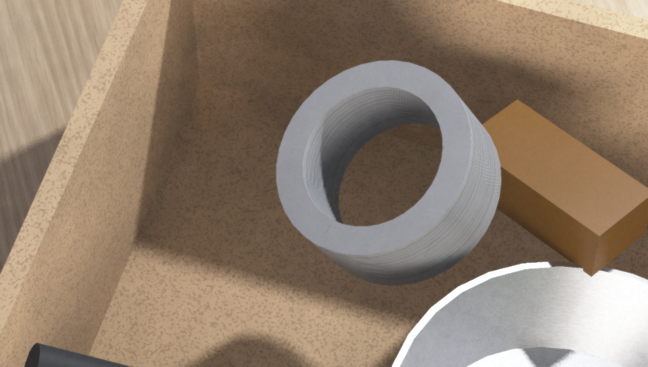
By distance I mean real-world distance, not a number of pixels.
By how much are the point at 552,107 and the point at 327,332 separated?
183 millimetres

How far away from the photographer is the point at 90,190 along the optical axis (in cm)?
94.9

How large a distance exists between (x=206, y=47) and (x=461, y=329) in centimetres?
27.7

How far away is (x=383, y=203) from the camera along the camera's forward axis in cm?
108.9

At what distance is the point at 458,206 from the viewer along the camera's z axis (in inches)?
35.06

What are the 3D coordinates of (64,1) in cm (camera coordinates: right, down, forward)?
(-16.7, -11.7, 116.5)

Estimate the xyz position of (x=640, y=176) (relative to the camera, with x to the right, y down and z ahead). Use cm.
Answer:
(18.6, -0.4, 106.3)

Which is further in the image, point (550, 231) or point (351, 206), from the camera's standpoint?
point (351, 206)

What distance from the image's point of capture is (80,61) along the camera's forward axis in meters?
1.143

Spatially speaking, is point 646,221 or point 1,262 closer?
point 646,221

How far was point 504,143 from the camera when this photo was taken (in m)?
0.948

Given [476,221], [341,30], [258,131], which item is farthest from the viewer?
[258,131]

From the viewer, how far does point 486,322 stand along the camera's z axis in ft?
3.015

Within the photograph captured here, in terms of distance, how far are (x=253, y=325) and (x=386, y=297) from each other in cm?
8.0

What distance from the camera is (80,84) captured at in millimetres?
1134

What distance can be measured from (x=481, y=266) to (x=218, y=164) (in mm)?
172

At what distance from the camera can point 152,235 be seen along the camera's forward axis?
3.537 ft

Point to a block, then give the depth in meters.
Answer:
[565,189], 0.925 meters
